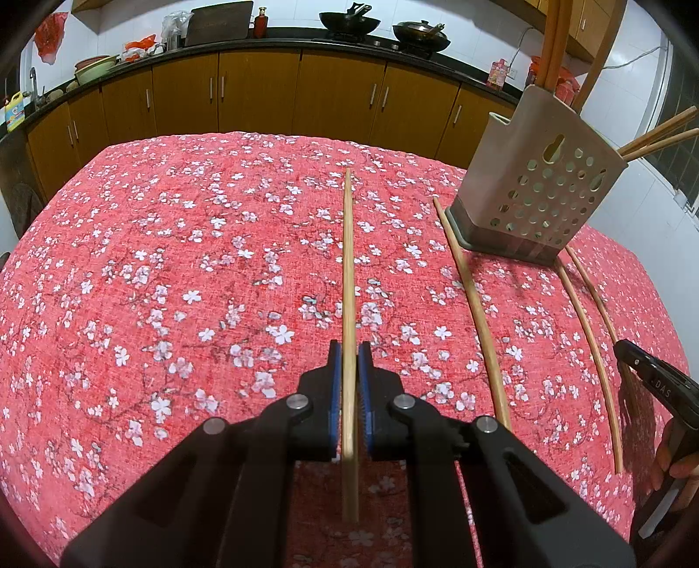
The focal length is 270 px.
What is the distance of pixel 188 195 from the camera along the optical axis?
18.8 cm

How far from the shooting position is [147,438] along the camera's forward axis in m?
0.081

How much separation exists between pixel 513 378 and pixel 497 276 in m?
0.088

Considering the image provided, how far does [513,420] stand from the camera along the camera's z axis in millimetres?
119

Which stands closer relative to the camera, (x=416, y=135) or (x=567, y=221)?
(x=567, y=221)

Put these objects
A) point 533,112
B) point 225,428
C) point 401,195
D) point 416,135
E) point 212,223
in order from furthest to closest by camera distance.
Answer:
point 416,135 > point 401,195 > point 212,223 > point 533,112 > point 225,428

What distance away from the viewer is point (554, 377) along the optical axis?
0.141 meters

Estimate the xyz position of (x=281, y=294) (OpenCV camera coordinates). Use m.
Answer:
(-0.038, 0.005, 0.146)

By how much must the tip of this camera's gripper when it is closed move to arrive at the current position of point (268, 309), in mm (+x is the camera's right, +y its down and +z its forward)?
(-43, -22, 8)

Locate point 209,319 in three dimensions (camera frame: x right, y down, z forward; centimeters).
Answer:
(-7.4, 1.8, 12.8)

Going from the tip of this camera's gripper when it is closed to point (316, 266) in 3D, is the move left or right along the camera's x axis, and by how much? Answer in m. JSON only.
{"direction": "left", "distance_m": 0.019}

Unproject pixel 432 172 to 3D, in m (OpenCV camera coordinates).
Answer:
(0.100, -0.133, 0.287)

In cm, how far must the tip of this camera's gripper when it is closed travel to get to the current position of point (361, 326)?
1.9

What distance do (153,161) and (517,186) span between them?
352mm

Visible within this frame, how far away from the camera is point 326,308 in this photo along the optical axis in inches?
5.77

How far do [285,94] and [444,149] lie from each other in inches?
33.93

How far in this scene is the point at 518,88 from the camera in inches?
50.65

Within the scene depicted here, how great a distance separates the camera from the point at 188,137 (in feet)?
0.849

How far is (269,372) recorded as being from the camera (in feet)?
0.386

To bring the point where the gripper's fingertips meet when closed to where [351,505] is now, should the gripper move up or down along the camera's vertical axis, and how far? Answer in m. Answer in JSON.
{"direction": "down", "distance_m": 0.055}

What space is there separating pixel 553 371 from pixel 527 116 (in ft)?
0.574

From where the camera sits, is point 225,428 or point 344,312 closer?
point 225,428

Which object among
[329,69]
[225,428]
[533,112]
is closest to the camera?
[225,428]

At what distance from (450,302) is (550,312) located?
0.352 feet

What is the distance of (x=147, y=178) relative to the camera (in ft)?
0.646

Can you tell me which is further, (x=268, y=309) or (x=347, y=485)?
(x=268, y=309)

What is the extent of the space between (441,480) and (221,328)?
0.120m
